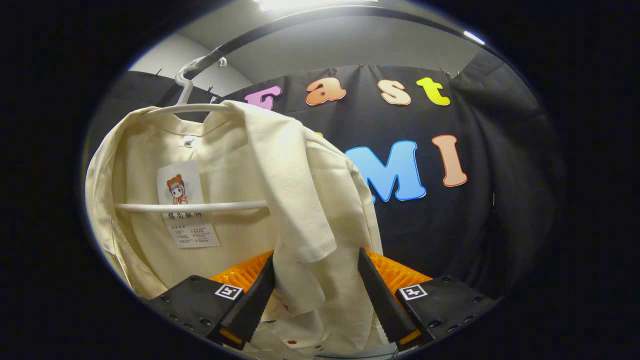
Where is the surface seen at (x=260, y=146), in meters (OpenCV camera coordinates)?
(-0.041, -0.029, 0.100)

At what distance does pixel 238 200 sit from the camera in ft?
0.407

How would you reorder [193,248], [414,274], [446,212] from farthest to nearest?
[446,212], [193,248], [414,274]

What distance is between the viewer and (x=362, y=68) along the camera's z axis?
2.379 ft

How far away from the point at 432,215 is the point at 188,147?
0.859 meters

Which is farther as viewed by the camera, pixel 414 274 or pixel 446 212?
pixel 446 212

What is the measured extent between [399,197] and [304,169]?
66.3 cm

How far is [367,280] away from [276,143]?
0.466 feet

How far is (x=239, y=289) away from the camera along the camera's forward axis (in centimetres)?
6.6

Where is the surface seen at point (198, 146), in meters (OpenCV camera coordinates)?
(-0.120, -0.042, 0.119)

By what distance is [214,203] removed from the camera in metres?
0.116

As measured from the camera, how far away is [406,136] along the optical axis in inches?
25.84

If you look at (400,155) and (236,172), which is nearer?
(236,172)

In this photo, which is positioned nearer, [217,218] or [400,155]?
[217,218]

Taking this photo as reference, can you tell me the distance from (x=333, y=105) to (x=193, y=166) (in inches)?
30.98

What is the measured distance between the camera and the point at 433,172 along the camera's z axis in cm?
62.0

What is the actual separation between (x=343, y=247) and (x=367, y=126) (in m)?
0.707

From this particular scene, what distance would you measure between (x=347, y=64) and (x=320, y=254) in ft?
8.615

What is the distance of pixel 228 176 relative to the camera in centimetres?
12.3

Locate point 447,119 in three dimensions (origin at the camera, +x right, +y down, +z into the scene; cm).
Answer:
(68.9, -39.8, 60.1)

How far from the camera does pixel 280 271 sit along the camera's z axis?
0.114 metres

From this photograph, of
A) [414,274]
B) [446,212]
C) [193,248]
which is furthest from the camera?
[446,212]

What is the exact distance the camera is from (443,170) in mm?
607
